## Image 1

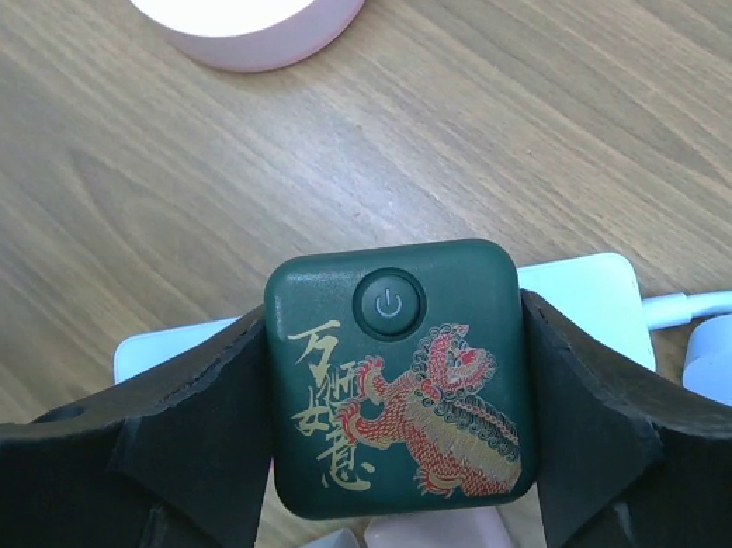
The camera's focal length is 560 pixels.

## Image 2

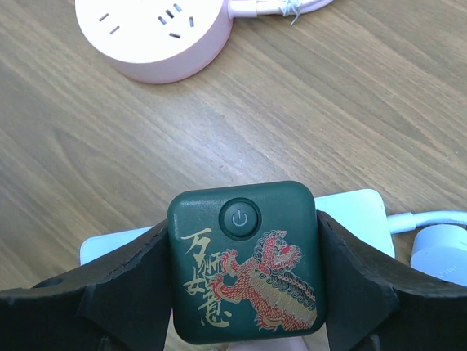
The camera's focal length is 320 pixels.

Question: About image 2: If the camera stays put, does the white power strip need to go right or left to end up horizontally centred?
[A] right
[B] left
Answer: B

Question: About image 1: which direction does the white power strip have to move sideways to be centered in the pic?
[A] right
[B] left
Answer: B

